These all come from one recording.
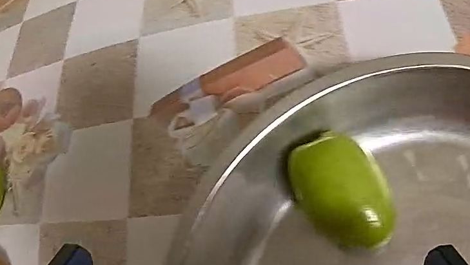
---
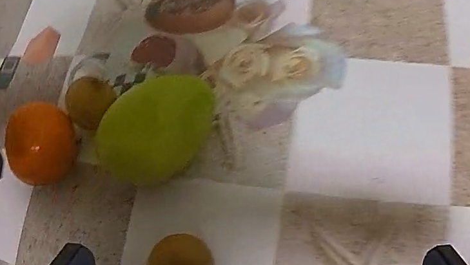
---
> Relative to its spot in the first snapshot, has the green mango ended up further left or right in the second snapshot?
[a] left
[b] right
[a] left
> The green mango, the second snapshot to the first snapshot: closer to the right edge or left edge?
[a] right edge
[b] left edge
[a] right edge
